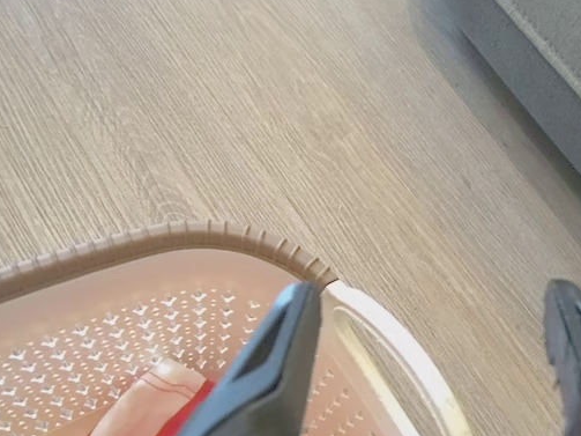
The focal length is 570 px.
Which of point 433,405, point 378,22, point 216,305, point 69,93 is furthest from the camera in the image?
point 378,22

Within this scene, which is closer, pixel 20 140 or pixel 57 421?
pixel 57 421

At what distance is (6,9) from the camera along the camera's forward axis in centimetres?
49.6

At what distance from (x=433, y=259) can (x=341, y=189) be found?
0.092 meters

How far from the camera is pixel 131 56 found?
19.38 inches

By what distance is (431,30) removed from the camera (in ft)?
1.838

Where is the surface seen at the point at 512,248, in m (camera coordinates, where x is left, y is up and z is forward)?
(-0.183, -0.025, 0.455)

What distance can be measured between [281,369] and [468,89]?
0.497 m

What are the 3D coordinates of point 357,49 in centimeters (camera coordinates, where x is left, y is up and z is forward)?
(-6.1, 15.7, 53.4)

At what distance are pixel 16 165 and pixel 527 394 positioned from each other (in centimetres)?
38.9

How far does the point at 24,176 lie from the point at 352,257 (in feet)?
0.734

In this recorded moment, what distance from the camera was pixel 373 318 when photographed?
23.3 centimetres

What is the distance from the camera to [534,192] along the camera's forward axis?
48.4cm

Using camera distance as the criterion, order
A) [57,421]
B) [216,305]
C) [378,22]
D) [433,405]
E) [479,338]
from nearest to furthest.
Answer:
[433,405], [216,305], [57,421], [479,338], [378,22]

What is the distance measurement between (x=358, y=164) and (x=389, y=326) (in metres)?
0.261

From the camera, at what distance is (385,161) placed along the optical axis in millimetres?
478

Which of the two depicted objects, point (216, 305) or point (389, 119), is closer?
point (216, 305)

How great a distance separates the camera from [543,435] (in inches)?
14.97

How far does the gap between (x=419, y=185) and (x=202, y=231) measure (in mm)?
261

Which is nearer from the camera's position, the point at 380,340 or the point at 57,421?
the point at 380,340

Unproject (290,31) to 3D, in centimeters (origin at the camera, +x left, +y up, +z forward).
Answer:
(-0.1, 16.7, 53.0)

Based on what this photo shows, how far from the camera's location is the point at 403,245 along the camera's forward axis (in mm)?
443

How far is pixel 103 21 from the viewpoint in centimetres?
50.5
